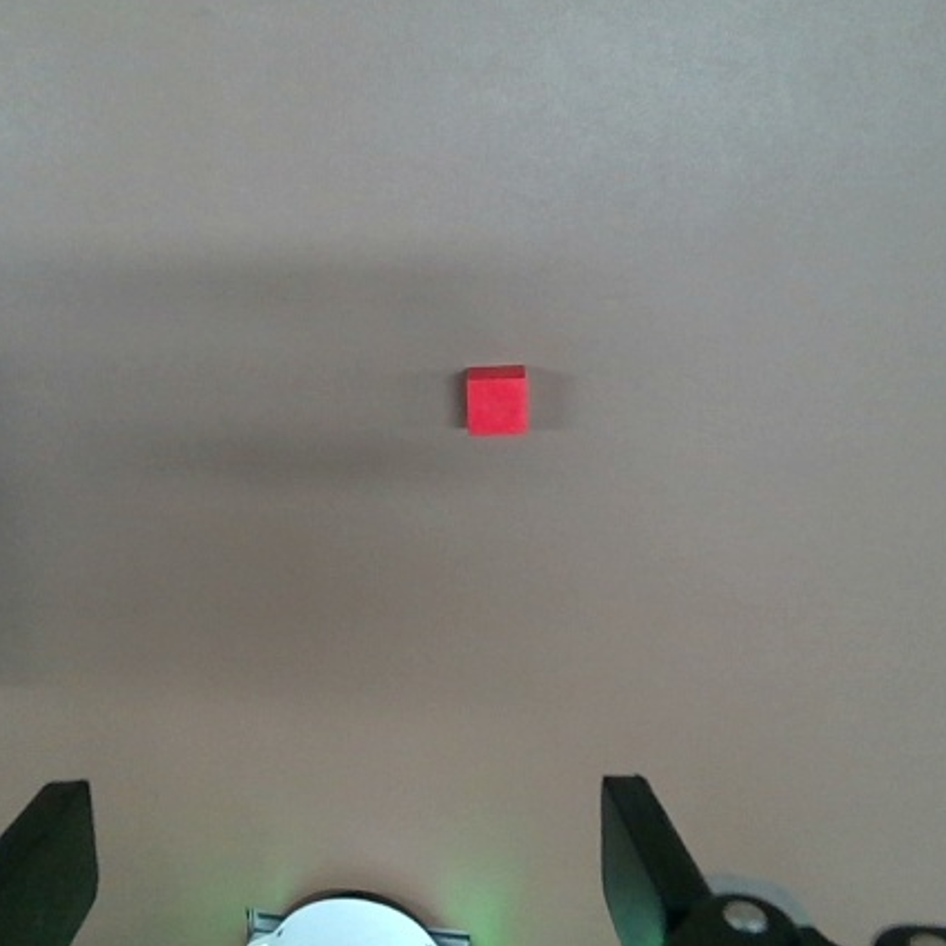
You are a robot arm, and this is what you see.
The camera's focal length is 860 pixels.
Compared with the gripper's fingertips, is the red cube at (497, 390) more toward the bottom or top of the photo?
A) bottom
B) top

B)

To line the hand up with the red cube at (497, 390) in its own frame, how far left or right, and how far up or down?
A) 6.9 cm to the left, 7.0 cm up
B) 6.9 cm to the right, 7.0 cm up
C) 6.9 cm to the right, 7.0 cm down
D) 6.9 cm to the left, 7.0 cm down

B)

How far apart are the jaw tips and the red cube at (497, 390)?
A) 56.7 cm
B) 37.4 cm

B)

